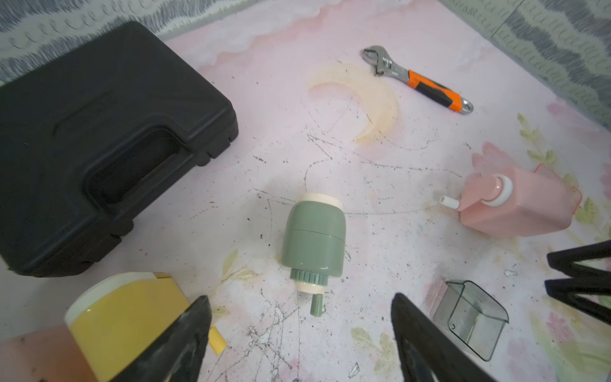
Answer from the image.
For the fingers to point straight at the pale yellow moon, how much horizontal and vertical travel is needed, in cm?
right by 7.8 cm / up by 8.0 cm
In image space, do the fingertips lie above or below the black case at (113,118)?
below
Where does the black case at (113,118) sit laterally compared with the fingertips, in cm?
left by 19.2 cm
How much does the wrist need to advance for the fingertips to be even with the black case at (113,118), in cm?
about 16.2 cm
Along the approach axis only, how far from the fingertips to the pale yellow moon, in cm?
about 34.1 cm
